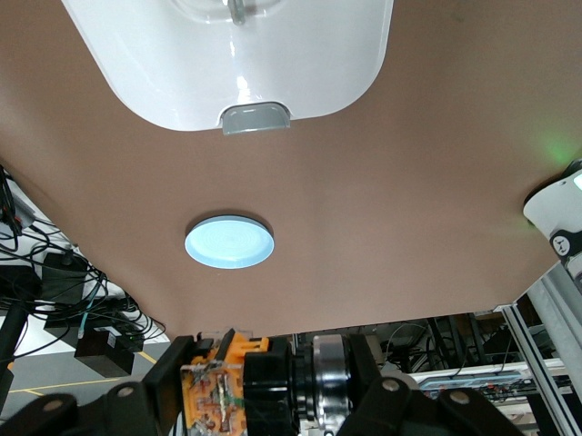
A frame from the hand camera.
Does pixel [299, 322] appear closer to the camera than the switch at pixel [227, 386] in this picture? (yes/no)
no
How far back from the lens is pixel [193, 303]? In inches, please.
~39.6 inches
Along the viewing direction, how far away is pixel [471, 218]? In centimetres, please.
~77.8 centimetres
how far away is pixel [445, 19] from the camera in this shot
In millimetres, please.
~425 millimetres
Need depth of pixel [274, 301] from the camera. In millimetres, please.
~1038 millimetres
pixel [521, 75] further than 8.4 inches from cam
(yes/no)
yes
